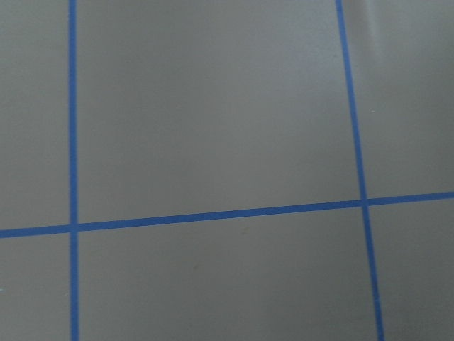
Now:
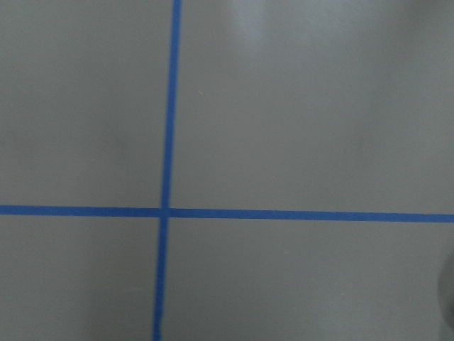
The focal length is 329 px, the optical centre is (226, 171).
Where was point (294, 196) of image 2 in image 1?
[435, 178]
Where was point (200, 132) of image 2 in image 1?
[361, 136]
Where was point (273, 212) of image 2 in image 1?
[422, 191]
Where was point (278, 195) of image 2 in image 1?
[424, 179]
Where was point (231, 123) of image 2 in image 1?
[382, 127]
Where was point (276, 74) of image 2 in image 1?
[408, 88]
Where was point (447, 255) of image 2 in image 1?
out of view
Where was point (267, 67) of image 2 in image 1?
[400, 83]
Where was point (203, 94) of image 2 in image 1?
[359, 107]
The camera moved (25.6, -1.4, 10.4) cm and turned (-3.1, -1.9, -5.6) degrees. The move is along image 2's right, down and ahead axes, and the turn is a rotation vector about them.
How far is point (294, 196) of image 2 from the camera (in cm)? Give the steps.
In image 1: (435, 178)
Lens distortion: small
Corrected for the turn = (435, 178) rotated by (3.1, 1.9, 5.6) degrees = (449, 182)
Shift in x = 449 - 294 = 155 px
Pixels from centre = 449 - 226 = 223 px
Depth = (focal length · move right - pixels from centre · move ahead) / shift = (329 · 25.6 - 223 · 10.4) / 155 = (8422.4 - 2319.2) / 155 = 6103.2 / 155 = 39.4 cm
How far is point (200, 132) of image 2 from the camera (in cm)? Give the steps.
In image 1: (361, 136)
Lens distortion: small
Corrected for the turn = (361, 136) rotated by (3.1, 1.9, 5.6) degrees = (379, 131)
Shift in x = 379 - 200 = 179 px
Pixels from centre = 379 - 226 = 153 px
Depth = (focal length · move right - pixels from centre · move ahead) / shift = (329 · 25.6 - 153 · 10.4) / 179 = (8422.4 - 1591.2) / 179 = 6831.2 / 179 = 38.2 cm
